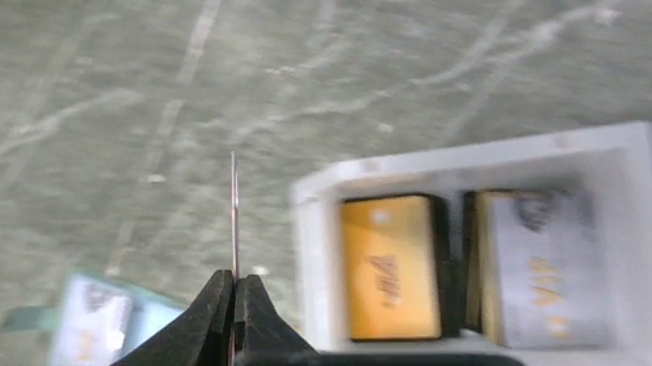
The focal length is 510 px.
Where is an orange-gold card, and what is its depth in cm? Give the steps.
Position in the image: (393, 300)
Opposite edges: (384, 198), (396, 339)
Span in the image = sqrt((396 - 384)^2 + (339 - 198)^2) = 142 px
Physical span: about 8.7 cm
Distance from the camera = focal length * physical span / span in the image = 510 * 8.7 / 142 = 31.2 cm
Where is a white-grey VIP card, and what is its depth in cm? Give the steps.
Position in the image: (548, 251)
Opposite edges: (540, 191), (558, 346)
Span in the image = sqrt((558 - 540)^2 + (346 - 191)^2) = 156 px
Physical span: about 8.7 cm
Distance from the camera = focal length * physical span / span in the image = 510 * 8.7 / 156 = 28.4 cm
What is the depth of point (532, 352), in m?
0.275
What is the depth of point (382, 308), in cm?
31.4
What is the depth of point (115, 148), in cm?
41.5
